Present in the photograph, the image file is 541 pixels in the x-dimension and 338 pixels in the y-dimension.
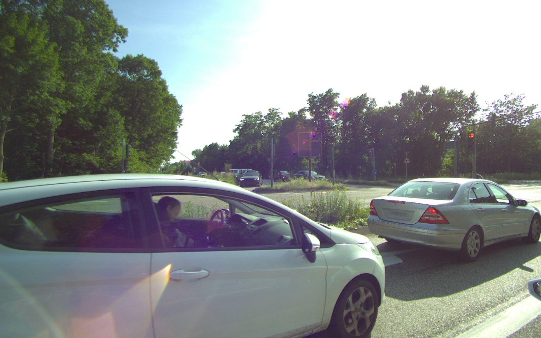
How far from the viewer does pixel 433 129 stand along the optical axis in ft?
154

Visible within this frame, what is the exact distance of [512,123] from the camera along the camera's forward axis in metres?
44.7

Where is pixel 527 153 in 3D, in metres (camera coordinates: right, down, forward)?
(45.77, -3.06, 49.89)

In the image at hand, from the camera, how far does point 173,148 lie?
7934 cm

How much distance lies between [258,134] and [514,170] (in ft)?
157

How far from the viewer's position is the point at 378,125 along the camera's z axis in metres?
44.3

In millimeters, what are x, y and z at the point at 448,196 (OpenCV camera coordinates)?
(3026, 420, 4771)

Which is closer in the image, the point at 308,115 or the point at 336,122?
the point at 336,122

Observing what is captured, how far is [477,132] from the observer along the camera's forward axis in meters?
44.2

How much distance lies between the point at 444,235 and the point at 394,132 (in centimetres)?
4333

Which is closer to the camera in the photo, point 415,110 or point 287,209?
point 287,209

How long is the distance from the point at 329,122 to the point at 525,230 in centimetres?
4292

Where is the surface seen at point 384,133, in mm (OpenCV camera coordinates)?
(18819, -5998, 46753)

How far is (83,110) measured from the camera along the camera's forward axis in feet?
121

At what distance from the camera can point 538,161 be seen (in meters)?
52.4

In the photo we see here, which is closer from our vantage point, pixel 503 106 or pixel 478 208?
pixel 478 208

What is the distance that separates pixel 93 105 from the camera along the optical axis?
126 ft

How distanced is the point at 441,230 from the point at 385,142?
44.4m

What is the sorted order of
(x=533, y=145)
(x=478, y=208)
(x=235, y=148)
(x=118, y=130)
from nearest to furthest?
1. (x=478, y=208)
2. (x=118, y=130)
3. (x=533, y=145)
4. (x=235, y=148)

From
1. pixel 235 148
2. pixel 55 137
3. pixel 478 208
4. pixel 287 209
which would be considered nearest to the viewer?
pixel 287 209

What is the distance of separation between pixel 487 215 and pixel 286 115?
172ft

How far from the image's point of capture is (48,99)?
2661cm

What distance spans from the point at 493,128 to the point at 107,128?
60.8 metres
